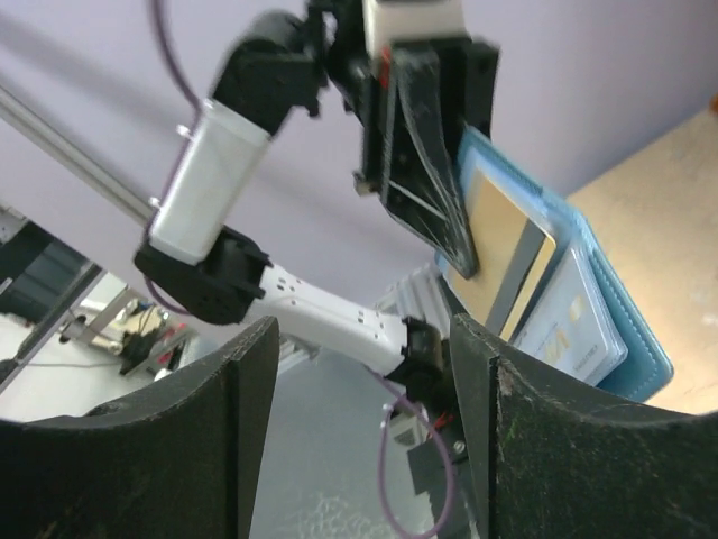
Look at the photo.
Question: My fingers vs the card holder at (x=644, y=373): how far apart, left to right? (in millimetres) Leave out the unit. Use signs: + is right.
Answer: +96

